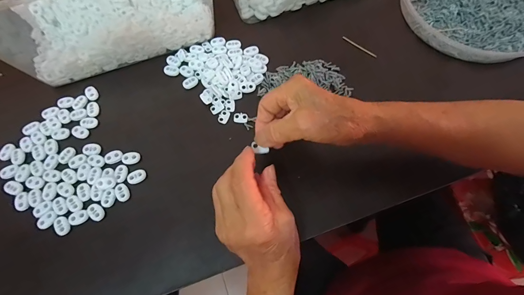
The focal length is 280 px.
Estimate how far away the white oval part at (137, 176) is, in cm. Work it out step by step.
Edges: (127, 181), (146, 172)
True size ≈ 2.6 cm
Size in pixels = √((146 − 127)² + (181 − 172)²) = 21 px
Depth = focal length × true size ÷ size in pixels = 280 × 2.6 ÷ 21 = 34.7 cm
